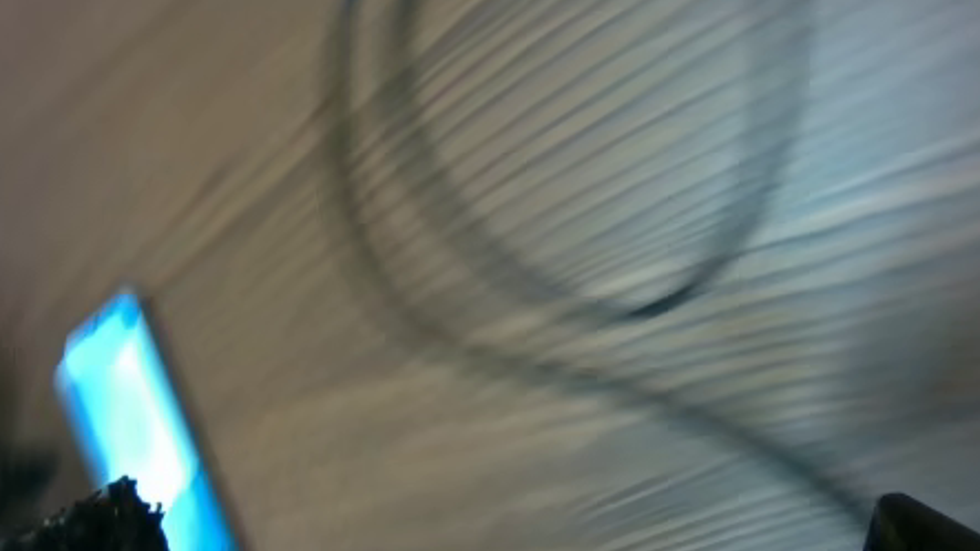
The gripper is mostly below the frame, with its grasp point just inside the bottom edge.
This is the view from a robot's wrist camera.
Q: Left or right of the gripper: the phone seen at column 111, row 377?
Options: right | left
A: left
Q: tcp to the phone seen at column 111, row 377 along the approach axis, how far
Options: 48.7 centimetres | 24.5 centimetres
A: 24.5 centimetres
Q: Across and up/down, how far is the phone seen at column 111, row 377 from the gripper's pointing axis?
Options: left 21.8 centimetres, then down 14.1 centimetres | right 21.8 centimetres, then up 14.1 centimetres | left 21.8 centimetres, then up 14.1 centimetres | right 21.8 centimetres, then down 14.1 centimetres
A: left 21.8 centimetres, then down 14.1 centimetres
